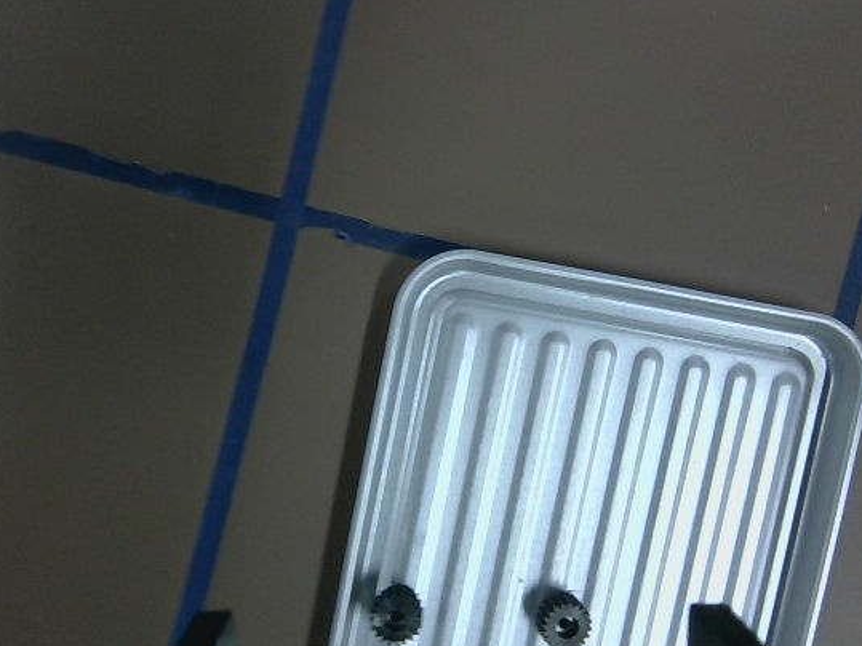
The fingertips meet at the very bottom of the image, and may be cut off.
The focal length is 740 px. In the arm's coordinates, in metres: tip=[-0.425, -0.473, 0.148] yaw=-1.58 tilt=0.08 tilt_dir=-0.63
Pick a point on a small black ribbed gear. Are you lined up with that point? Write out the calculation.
Small black ribbed gear: at (395, 611)
Spot straight below the gripper: (415, 488)
Offset right in the image ~ -0.009 m
Offset up in the image ~ -0.049 m
Image right, in the arm's axes = (cos(yaw), sin(yaw)) = (cos(-1.58), sin(-1.58)) = (-0.009, -1.000)
Image up, in the arm's axes = (-sin(yaw), cos(yaw)) = (1.000, -0.009)
Move = offset right * image right + offset up * image up = -0.009 * (-0.009, -1.000) + (-0.049) * (1.000, -0.009) = (-0.049, 0.009) m
New position = tip + move = (-0.425, -0.473) + (-0.049, 0.009) = (-0.474, -0.464) m
Distance to move = sqrt((-0.049)**2 + 0.009**2) = 0.050 m
Lined up (within 0.02 m)? 0.050 >= 0.02, so no
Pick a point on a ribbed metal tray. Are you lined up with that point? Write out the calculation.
Ribbed metal tray: at (630, 445)
Spot straight below the gripper: (415, 488)
Offset right in the image ~ 0.092 m
Offset up in the image ~ 0.016 m
Image right, in the arm's axes = (cos(yaw), sin(yaw)) = (cos(-1.58), sin(-1.58)) = (-0.009, -1.000)
Image up, in the arm's axes = (-sin(yaw), cos(yaw)) = (1.000, -0.009)
Move = offset right * image right + offset up * image up = 0.092 * (-0.009, -1.000) + 0.016 * (1.000, -0.009) = (0.015, -0.092) m
New position = tip + move = (-0.425, -0.473) + (0.015, -0.092) = (-0.410, -0.565) m
Distance to move = sqrt(0.015**2 + (-0.092)**2) = 0.093 m
Lined up (within 0.02 m)? 0.093 >= 0.02, so no
